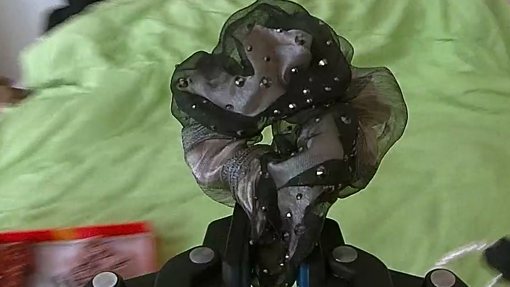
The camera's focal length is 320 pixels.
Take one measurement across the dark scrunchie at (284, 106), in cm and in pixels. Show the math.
Physical size ≈ 6.6 cm
Edge pixels: (215, 201), (338, 35)
Apparent size = √((338 − 215)² + (201 − 35)²) = 207 px
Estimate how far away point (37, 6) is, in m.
0.764
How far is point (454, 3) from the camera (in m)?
0.548
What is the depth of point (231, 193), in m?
0.095
